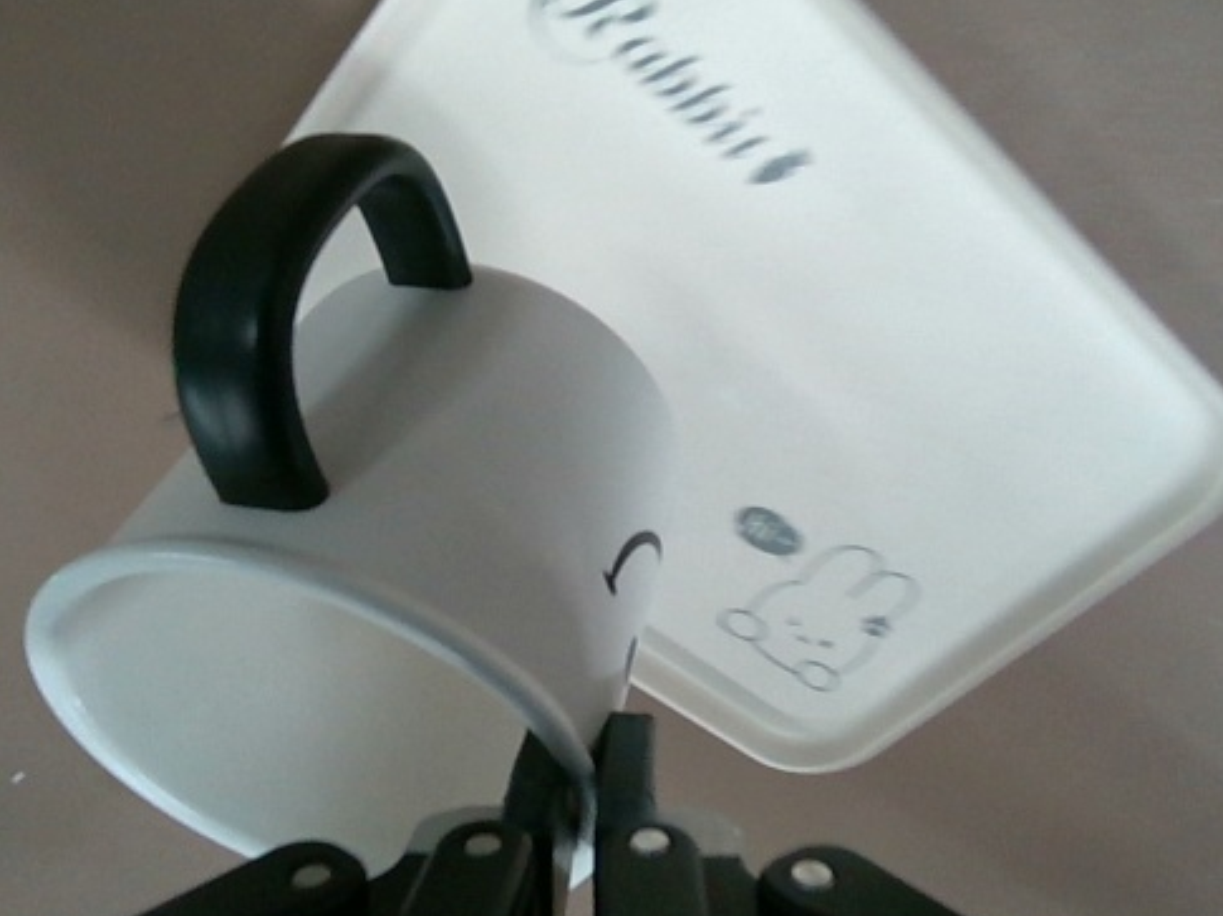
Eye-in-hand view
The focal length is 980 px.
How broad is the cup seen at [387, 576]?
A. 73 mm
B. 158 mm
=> A
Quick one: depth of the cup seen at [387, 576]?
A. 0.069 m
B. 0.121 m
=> B
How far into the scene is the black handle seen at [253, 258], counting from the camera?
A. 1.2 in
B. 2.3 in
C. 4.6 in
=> C
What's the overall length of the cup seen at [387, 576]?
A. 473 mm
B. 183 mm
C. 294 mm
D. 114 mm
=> D
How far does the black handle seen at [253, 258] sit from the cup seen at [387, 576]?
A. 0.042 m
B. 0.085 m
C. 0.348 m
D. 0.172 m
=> A
